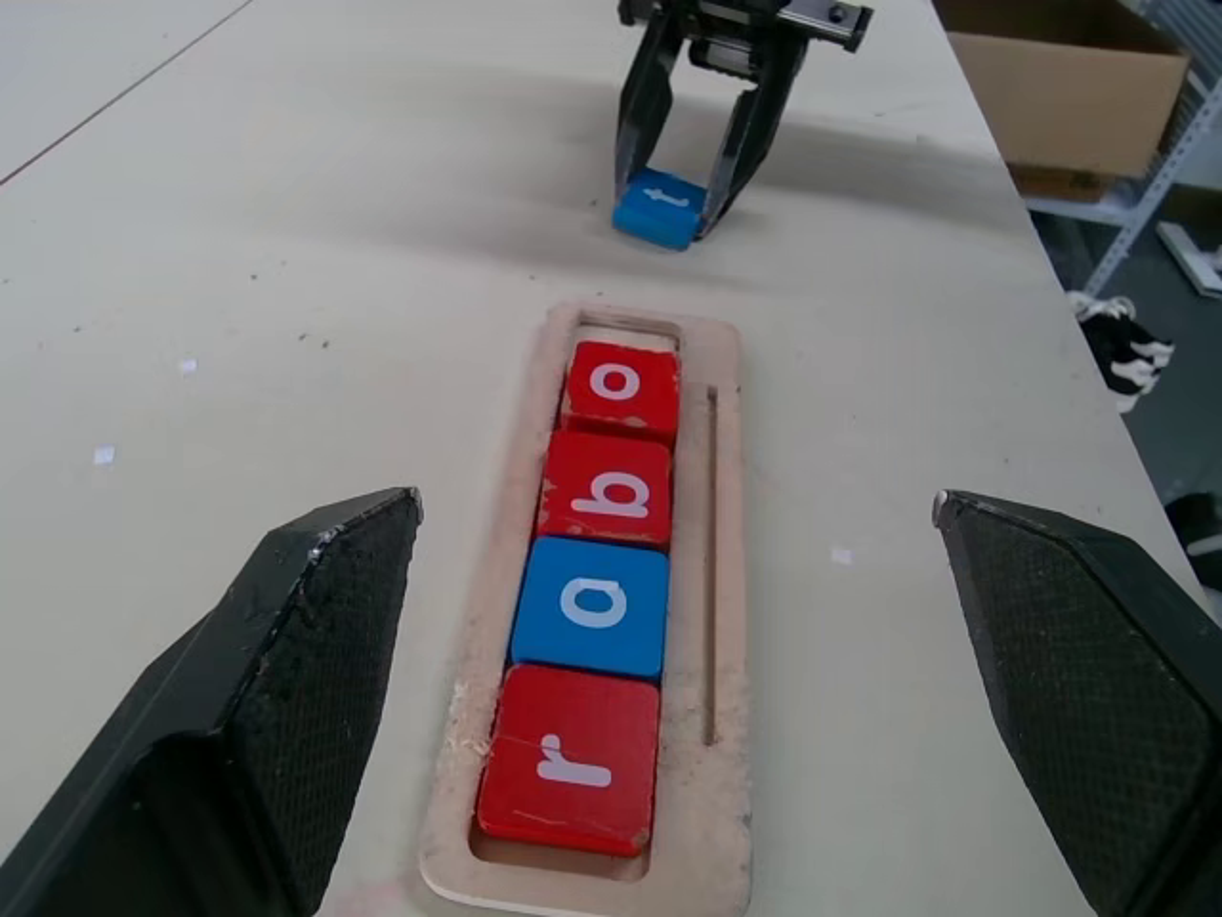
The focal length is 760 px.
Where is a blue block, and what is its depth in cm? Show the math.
Pixel: (592, 606)
Endpoints: (520, 598), (664, 616)
Size in the image = √((664 − 520)² + (616 − 598)²) = 145 px
Actual size ≈ 3.1 cm
Depth = focal length × actual size ÷ size in the image = 760 × 3.1 ÷ 145 = 16.2 cm
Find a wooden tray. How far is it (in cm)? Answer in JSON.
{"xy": [694, 870], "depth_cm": 13.4}
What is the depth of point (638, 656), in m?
0.155
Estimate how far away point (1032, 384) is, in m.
0.244
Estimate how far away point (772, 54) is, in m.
0.261
